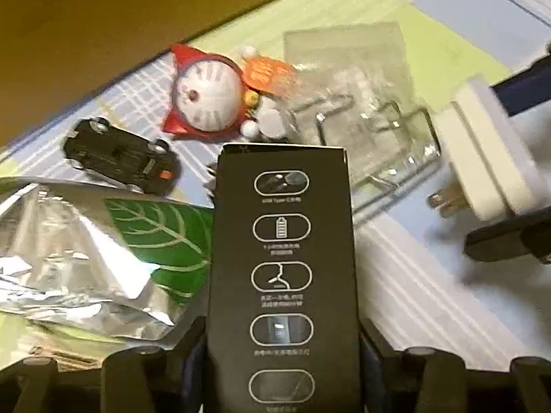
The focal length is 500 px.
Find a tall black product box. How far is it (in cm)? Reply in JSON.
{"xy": [281, 277], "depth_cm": 13.6}
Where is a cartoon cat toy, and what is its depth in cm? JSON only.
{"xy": [207, 98], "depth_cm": 25.7}
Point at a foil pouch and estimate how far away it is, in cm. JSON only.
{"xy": [43, 257], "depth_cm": 22.0}
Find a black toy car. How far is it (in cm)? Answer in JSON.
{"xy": [119, 152], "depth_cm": 26.5}
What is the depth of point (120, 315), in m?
0.206
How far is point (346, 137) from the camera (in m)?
0.241
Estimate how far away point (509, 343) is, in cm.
22.0
